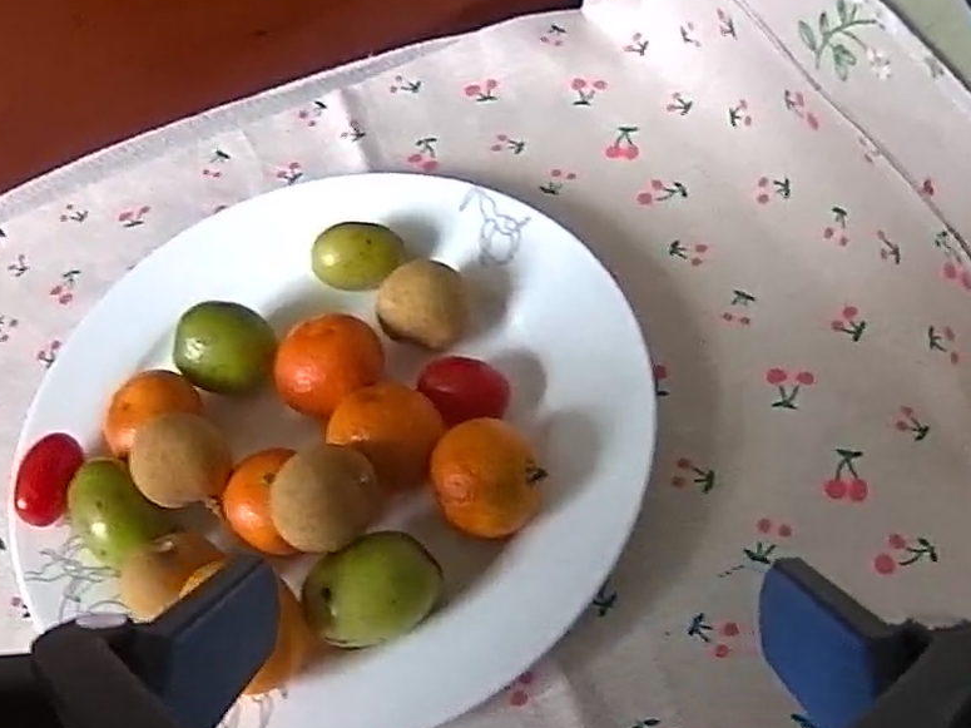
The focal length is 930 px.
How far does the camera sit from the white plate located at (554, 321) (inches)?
11.4 in.
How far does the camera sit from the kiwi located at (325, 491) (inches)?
9.0 in.
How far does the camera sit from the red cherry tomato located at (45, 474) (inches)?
10.2 in.
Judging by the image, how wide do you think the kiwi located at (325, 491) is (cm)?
3.0 cm.
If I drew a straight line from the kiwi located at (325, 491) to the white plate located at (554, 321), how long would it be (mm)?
96 mm.
